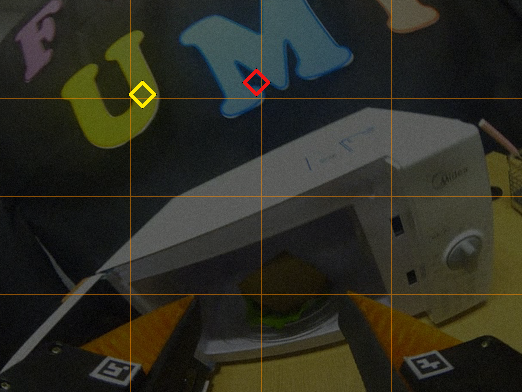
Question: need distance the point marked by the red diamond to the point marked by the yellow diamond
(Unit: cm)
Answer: 29.6 centimetres

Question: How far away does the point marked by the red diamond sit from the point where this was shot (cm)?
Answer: 58.3 centimetres

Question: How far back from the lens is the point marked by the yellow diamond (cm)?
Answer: 62.5 centimetres

